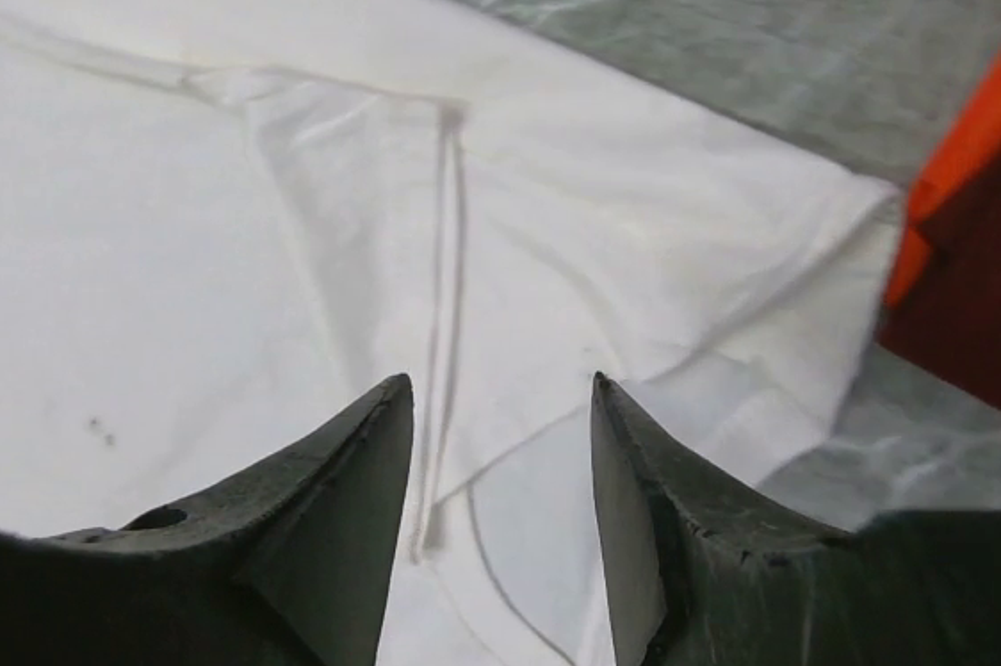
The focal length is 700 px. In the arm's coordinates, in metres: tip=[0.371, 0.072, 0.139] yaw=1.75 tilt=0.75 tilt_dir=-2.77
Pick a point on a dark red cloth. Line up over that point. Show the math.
Dark red cloth: at (991, 314)
Where the gripper would land: (572, 310)
Gap right in the image ≈ 0.129 m
Gap up in the image ≈ 0.008 m
Image right, in the arm's axes = (cos(yaw), sin(yaw)) = (cos(1.75), sin(1.75)) = (-0.178, 0.984)
Image up, in the arm's axes = (-sin(yaw), cos(yaw)) = (-0.984, -0.178)
Move = gap right * image right + gap up * image up = 0.129 * (-0.178, 0.984) + 0.008 * (-0.984, -0.178) = (-0.031, 0.126) m
Goal = tip + move = (0.371, 0.072) + (-0.031, 0.126) = (0.340, 0.198) m
Distance to move = sqrt((-0.031)^2 + 0.126^2) = 0.130 m
Lined up already (within 0.02 m)? 0.130 >= 0.02, so no
